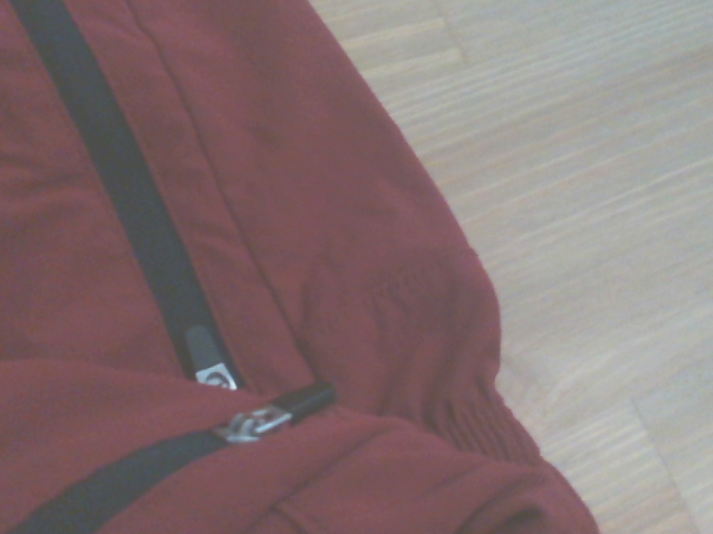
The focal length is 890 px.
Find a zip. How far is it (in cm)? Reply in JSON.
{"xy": [159, 250], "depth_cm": 20.4}
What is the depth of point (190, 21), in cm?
22.5
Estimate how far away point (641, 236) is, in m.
0.236
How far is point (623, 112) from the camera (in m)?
0.249
